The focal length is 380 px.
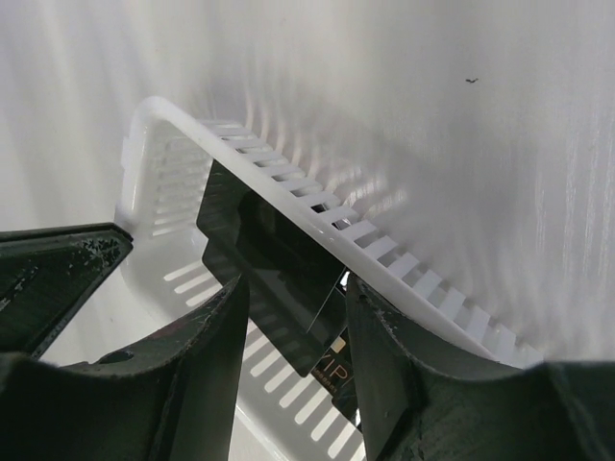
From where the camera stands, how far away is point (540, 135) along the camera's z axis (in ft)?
0.35

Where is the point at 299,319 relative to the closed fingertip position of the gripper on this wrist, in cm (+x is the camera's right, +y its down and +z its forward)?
(0.0, 1.8, 1.8)

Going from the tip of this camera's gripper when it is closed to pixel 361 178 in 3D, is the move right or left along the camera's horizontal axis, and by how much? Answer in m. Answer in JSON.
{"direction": "right", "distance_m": 0.024}

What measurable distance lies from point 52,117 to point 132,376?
0.30 metres

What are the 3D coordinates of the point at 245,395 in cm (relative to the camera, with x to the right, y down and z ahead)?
(-2.8, 7.4, 17.1)

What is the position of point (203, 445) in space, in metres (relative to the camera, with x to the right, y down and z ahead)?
(-0.022, 0.045, 0.080)

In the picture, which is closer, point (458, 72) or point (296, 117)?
point (458, 72)

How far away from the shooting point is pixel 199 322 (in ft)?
0.32

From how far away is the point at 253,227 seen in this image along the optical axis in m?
0.17

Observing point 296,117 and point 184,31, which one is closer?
point 296,117

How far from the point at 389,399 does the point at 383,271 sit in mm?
42

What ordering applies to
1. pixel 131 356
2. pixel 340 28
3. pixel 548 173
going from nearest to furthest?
pixel 131 356 → pixel 548 173 → pixel 340 28

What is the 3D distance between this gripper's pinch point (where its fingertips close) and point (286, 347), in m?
0.04

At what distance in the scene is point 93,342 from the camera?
14.20 inches

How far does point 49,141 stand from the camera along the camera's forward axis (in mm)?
290

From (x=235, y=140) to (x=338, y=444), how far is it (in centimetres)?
14.2

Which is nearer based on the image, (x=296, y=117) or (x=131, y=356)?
(x=131, y=356)

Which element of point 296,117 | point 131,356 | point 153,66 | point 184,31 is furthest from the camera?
point 153,66

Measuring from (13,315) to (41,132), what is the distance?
0.660 feet

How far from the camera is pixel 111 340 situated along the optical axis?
33.2 centimetres

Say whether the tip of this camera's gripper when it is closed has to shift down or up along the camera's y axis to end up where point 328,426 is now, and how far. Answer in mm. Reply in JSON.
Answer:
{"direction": "down", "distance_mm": 69}

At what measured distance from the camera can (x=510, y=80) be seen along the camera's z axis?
4.19 inches

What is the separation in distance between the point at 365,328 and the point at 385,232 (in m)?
0.05

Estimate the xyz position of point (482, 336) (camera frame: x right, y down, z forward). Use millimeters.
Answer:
(56, 33, 120)

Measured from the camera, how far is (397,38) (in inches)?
4.76

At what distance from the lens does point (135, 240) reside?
0.620 feet

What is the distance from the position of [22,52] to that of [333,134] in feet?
0.88
